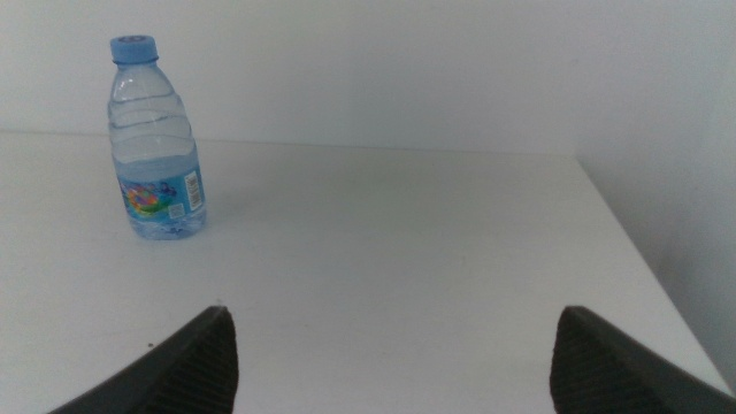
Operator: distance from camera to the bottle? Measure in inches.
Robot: 15.9 in
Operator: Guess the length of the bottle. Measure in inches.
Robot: 6.4 in
